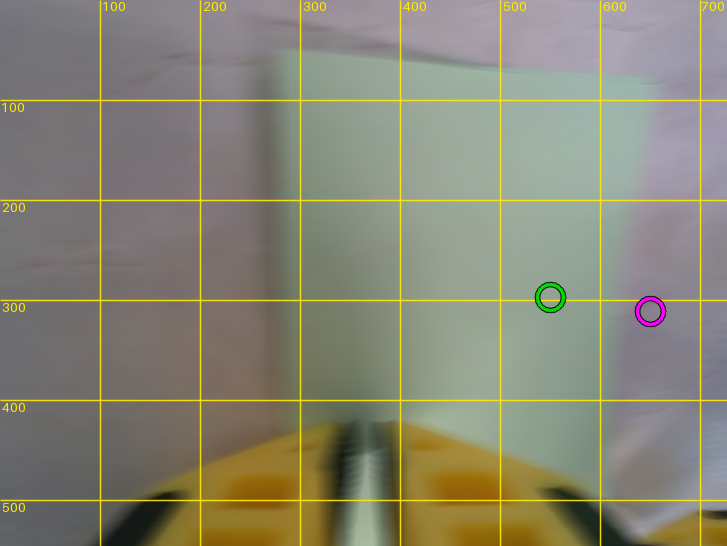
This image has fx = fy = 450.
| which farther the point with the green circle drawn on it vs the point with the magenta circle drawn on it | The point with the magenta circle drawn on it. |
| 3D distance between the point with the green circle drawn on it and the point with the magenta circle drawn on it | 5.2 cm. |
